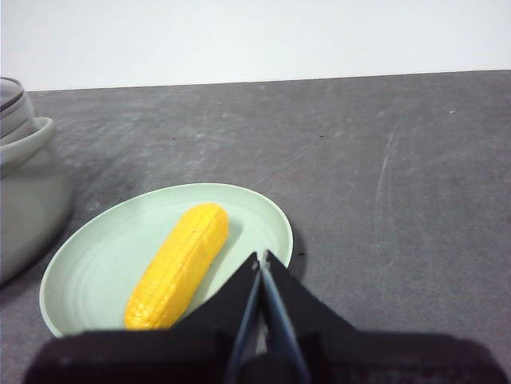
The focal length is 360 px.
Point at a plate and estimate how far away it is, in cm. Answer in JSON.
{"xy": [97, 265], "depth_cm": 31.5}
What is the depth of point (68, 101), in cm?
78.8
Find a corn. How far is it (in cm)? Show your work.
Position in the image: (180, 265)
Opposite edges: (154, 255), (199, 283)
Apparent span = √((199 - 154)² + (283 - 255)²) = 53 px
True span ≈ 4.0 cm
Depth = focal length · true span / apparent span = 360 · 4.0 / 53 = 27.2 cm
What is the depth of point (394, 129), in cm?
50.1
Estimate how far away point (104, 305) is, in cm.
28.0
